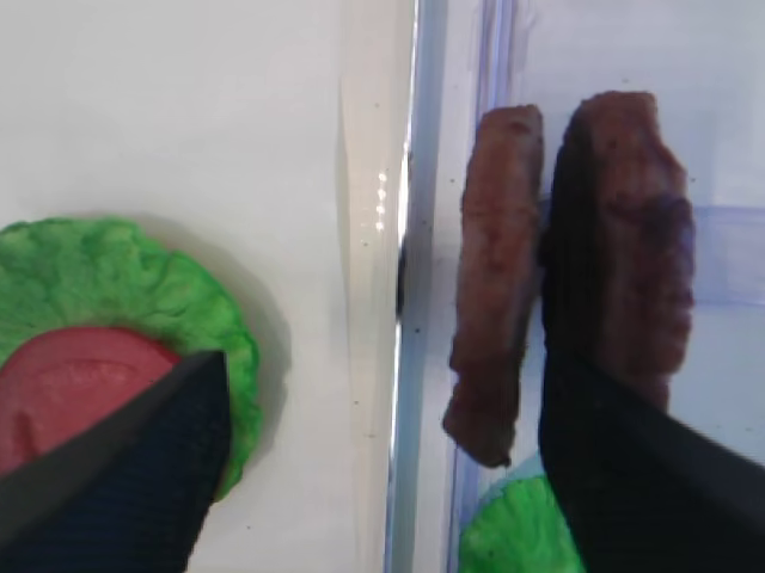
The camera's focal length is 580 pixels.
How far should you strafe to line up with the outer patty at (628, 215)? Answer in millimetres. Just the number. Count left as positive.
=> -46
